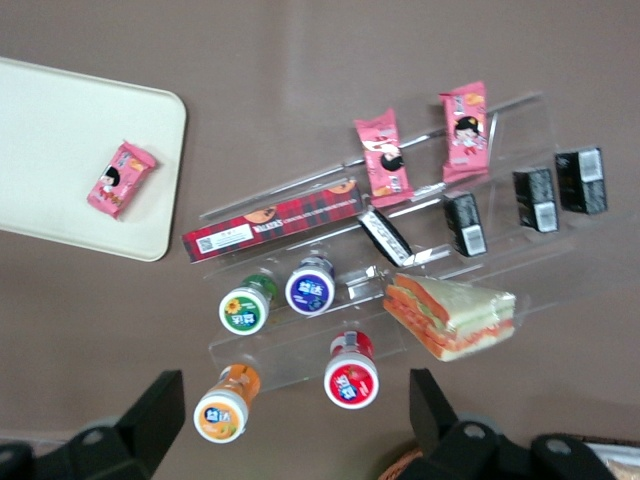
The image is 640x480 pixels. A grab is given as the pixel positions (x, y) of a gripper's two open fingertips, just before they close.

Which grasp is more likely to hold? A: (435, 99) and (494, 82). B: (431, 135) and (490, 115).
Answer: B

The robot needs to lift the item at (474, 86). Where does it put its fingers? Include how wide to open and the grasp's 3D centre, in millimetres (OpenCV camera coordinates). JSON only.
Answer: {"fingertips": [[432, 147], [489, 130]], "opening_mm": 79, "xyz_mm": [187, -140, 527]}

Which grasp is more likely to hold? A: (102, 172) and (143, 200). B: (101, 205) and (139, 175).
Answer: A

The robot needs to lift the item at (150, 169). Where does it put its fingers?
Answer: [[107, 160], [152, 193]]

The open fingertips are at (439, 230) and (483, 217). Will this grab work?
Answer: Yes

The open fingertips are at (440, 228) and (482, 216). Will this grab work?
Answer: Yes

